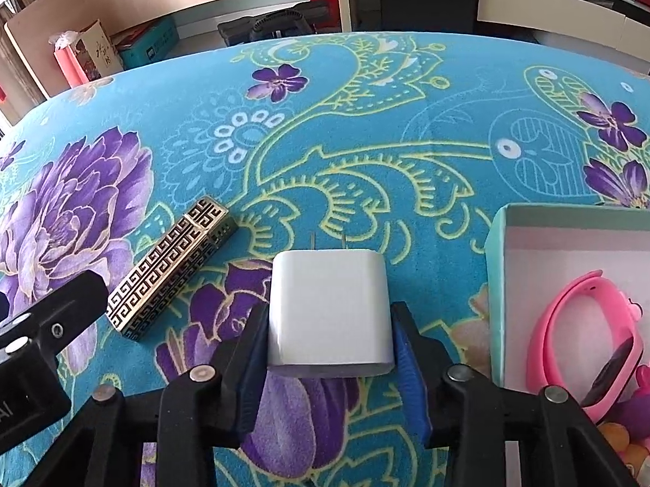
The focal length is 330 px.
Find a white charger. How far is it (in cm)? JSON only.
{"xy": [329, 297], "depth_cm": 10.8}
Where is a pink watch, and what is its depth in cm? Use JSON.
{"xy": [583, 287], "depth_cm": 10.7}
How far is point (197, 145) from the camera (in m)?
0.198
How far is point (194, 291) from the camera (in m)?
0.148
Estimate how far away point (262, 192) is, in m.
0.172
